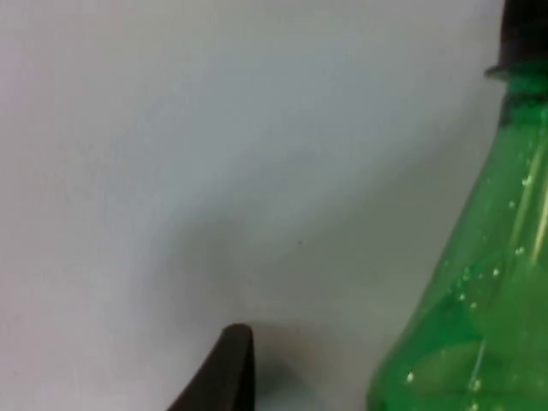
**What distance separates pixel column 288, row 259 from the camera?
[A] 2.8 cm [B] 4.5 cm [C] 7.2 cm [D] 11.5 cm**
D

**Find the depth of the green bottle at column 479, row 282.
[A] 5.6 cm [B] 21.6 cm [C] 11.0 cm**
C

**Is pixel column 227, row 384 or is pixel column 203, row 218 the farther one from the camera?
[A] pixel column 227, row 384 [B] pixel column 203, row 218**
B

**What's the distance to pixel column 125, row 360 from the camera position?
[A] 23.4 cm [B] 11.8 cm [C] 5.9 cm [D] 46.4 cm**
B

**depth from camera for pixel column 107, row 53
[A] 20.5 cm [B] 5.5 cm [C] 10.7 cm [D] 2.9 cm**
C

